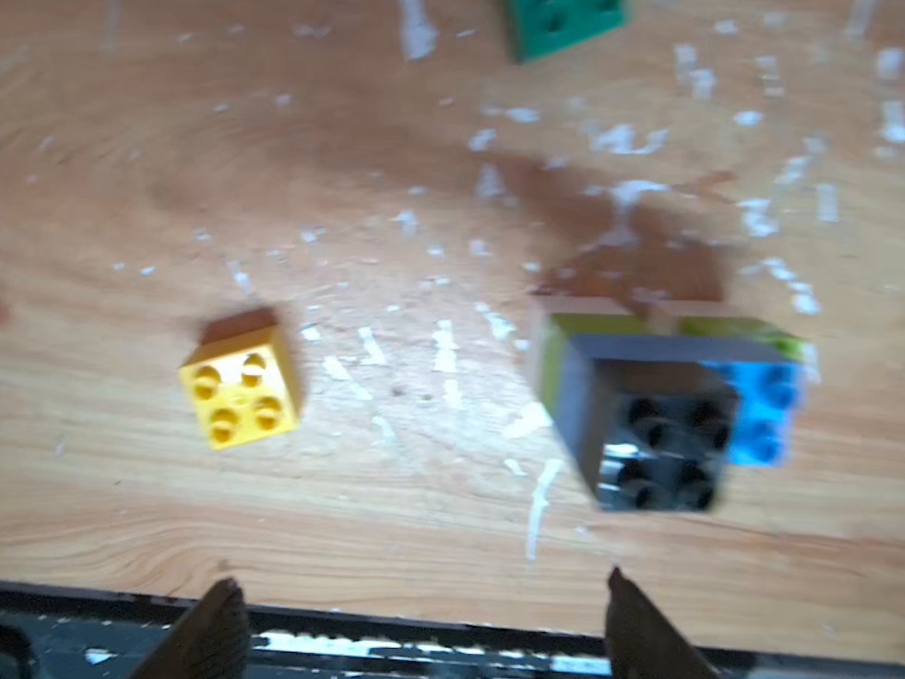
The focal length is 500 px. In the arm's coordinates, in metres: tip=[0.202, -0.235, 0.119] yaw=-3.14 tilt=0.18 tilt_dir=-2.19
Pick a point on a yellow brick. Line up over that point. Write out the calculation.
Yellow brick: pixel (237, 375)
Where the gripper would land: (389, 366)
Gap right in the image ~ -0.052 m
Gap up in the image ~ 0.008 m
Image right, in the arm's axes = (cos(yaw), sin(yaw)) = (cos(-3.14), sin(-3.14)) = (-1.000, -0.002)
Image up, in the arm's axes = (-sin(yaw), cos(yaw)) = (0.002, -1.000)
Move = gap right * image right + gap up * image up = -0.052 * (-1.000, -0.002) + 0.008 * (0.002, -1.000) = (0.052, -0.008) m
New position = tip + move = (0.202, -0.235) + (0.052, -0.008) = (0.254, -0.243) m
Length of the move = sqrt(0.052**2 + (-0.008)**2) = 0.053 m
Lined up before moving (within 0.02 m)? 0.053 >= 0.02, so no
